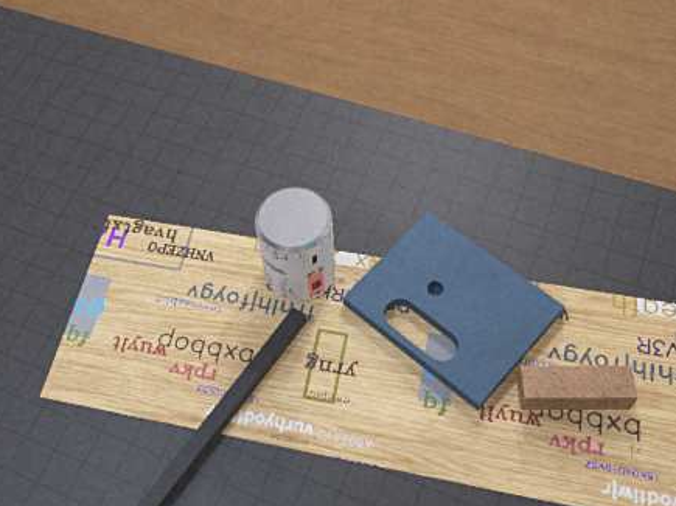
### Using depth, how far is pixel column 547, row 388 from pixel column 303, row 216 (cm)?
27.5 centimetres

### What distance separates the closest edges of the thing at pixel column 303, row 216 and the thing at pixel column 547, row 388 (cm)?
20.5 centimetres

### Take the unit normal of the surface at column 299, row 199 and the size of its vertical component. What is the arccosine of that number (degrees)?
0°

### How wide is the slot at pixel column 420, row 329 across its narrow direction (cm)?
3.3 centimetres

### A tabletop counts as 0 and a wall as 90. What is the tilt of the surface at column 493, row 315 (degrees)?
0°

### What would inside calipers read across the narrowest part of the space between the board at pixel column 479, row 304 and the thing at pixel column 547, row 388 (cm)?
0.7 centimetres

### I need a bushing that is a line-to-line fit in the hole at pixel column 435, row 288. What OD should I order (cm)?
1.7 centimetres

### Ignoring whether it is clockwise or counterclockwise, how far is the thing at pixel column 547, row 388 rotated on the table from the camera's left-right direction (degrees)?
1°

